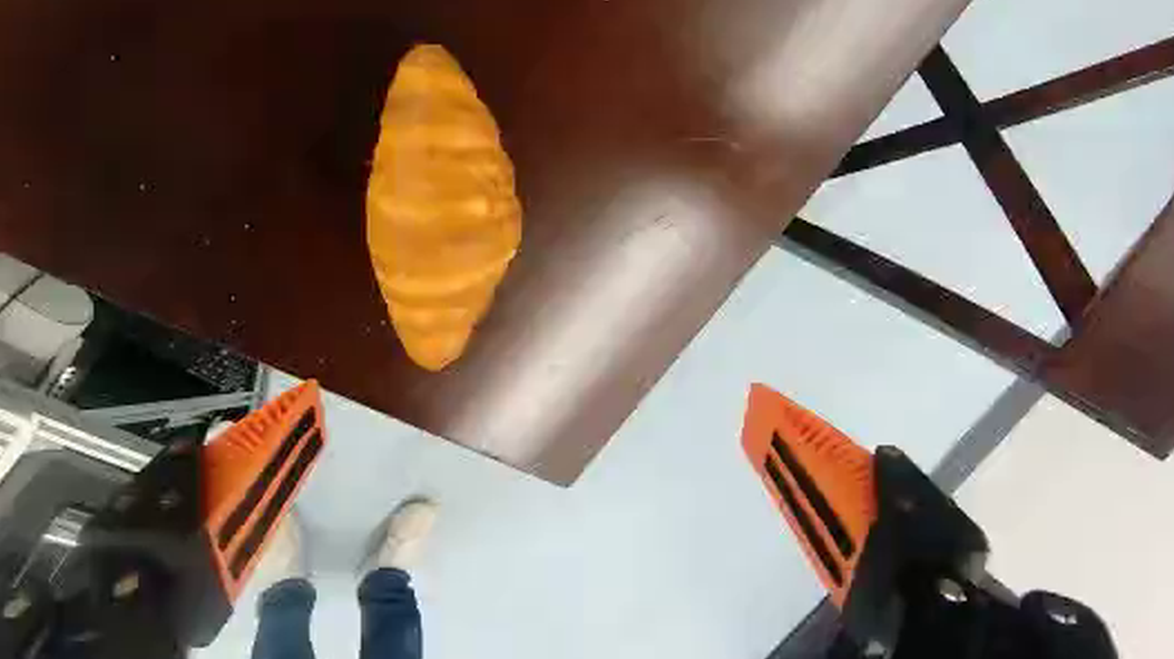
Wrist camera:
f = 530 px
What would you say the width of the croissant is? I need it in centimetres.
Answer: About 6.5 cm.
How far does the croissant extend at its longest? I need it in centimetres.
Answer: About 14.4 cm.
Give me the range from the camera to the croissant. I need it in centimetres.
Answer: About 21.1 cm.
